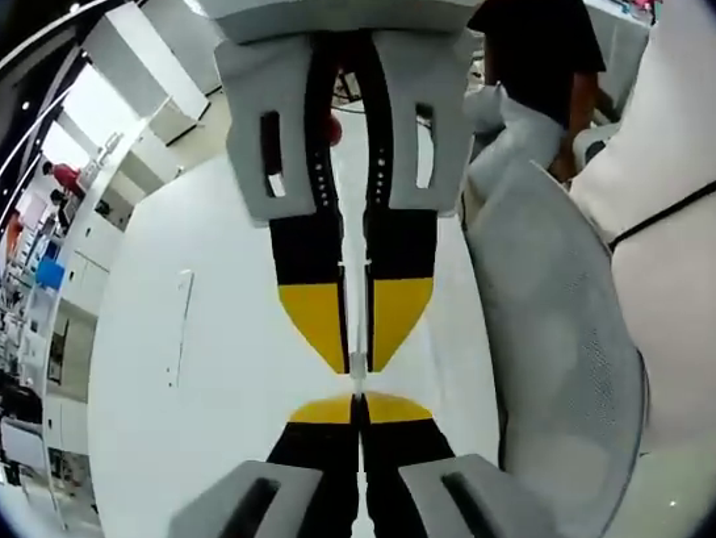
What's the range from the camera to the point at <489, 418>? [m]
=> The depth is 0.286 m.
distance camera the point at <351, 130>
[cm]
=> The camera is 61.1 cm from the point at <351, 130>.
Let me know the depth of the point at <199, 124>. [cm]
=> I'd say 312.8 cm.
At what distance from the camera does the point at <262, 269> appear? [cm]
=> The point at <262, 269> sits about 50.4 cm away.
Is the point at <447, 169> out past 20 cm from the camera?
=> no
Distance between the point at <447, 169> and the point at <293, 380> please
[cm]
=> roughly 39.0 cm
